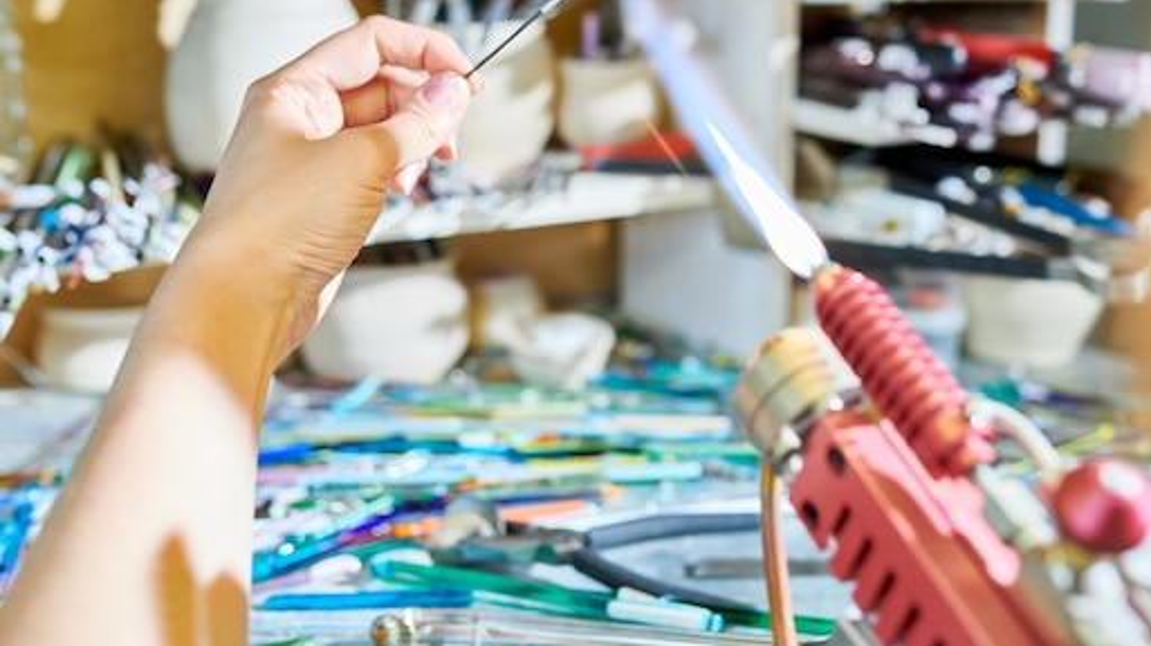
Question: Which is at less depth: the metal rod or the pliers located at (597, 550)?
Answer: The metal rod.

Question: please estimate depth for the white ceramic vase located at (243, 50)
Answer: Roughly 36.7 in.

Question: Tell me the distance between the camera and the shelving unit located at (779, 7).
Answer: Roughly 42.4 in.

